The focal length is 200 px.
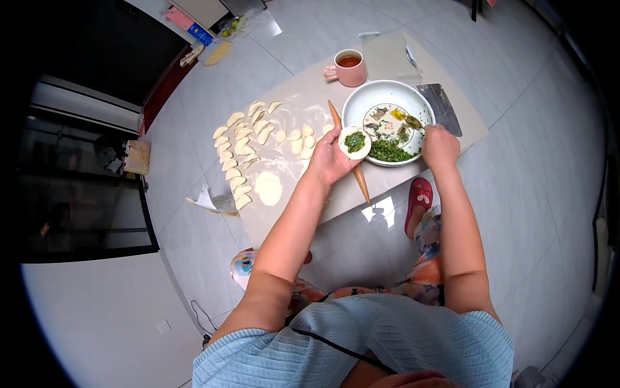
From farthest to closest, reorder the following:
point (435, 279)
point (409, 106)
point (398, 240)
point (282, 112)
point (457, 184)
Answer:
point (398, 240)
point (282, 112)
point (409, 106)
point (435, 279)
point (457, 184)

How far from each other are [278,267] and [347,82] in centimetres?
53.5

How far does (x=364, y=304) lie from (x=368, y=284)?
0.571 m

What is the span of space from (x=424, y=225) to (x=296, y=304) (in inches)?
19.35

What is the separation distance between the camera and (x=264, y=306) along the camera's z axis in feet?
0.861

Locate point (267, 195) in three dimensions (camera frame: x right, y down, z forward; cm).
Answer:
(-14.9, -1.2, 58.8)

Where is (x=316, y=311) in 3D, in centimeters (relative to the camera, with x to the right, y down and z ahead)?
(-0.3, 19.1, 30.4)

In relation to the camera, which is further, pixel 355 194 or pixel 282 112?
pixel 282 112

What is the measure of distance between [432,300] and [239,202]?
60.8cm

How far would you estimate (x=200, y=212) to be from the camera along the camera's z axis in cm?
108.2

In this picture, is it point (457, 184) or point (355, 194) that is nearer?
point (457, 184)

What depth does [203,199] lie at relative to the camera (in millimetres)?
752

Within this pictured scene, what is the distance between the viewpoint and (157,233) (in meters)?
1.288

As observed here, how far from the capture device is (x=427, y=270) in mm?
400

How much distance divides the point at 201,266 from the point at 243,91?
119.8cm

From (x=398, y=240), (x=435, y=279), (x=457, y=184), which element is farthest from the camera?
(x=398, y=240)

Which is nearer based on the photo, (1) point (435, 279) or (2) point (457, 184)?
(2) point (457, 184)

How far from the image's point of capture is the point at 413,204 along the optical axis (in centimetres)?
74.7

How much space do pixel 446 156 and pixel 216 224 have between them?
1.134m

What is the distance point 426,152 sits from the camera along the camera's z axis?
344 millimetres

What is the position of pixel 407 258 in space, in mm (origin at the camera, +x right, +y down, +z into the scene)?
(405, 265, 807)

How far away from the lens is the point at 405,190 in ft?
2.636

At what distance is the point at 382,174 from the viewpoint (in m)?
0.495
